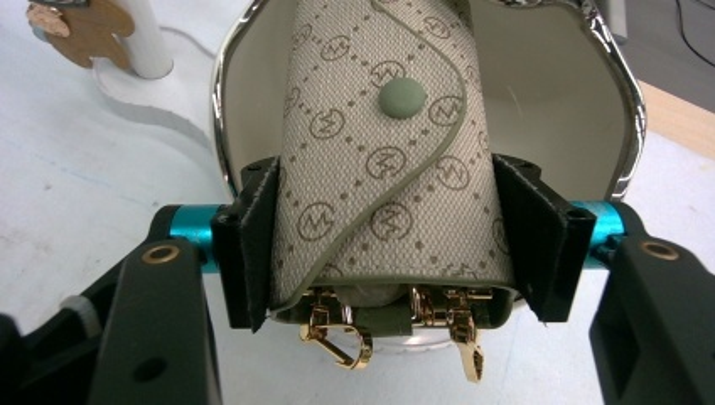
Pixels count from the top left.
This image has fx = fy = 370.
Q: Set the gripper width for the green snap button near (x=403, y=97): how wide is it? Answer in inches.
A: 0.5 inches.
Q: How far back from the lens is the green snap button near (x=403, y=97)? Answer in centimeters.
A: 9.1 centimeters.
